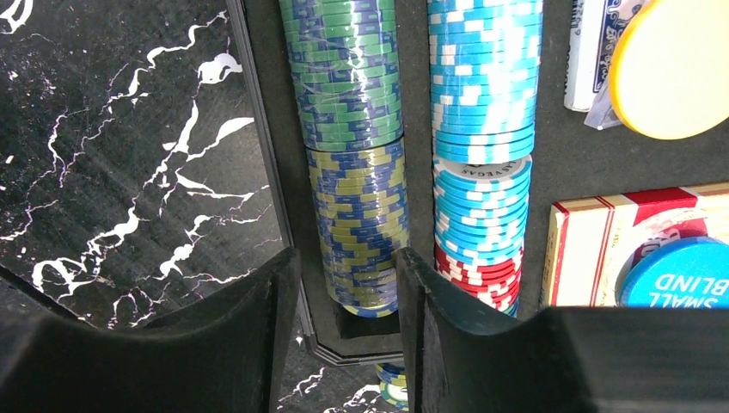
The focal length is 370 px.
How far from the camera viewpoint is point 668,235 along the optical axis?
0.157 metres

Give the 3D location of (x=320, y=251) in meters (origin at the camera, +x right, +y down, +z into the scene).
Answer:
(-0.020, 0.019, 0.170)

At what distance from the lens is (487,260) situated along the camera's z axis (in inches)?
6.13

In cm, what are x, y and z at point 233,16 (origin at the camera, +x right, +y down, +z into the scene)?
(-4.6, -6.7, 12.8)

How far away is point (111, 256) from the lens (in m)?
0.224

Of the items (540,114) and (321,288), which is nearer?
(540,114)

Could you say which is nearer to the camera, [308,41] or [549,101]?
[308,41]

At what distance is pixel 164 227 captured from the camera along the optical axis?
0.218 meters

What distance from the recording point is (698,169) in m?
0.157

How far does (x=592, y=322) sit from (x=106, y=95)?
0.734 ft

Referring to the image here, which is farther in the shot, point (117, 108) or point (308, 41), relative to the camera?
point (117, 108)

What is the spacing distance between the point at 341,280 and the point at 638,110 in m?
0.126

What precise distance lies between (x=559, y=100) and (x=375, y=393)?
0.791 ft

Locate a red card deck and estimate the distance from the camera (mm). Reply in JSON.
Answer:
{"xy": [593, 249], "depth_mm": 164}

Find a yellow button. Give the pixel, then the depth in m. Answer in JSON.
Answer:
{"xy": [679, 69], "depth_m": 0.119}

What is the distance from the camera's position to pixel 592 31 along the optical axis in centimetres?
12.8

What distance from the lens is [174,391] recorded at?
0.185 feet

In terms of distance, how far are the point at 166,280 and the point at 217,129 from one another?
106 mm

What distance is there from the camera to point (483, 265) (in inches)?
6.18
